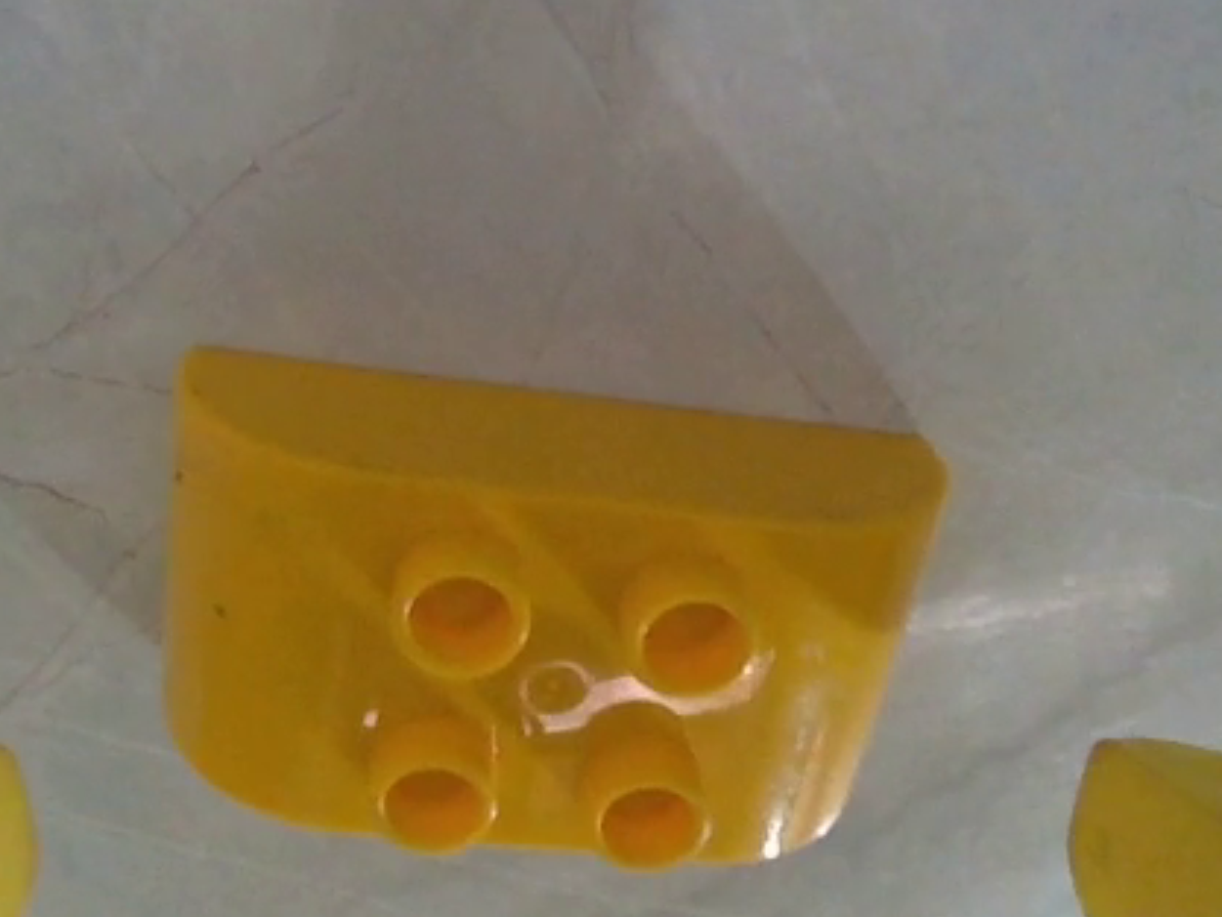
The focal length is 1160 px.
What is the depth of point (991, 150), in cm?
9.0
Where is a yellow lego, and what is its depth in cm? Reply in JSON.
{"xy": [549, 643], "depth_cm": 8.2}
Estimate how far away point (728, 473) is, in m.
0.089
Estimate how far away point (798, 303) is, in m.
0.094
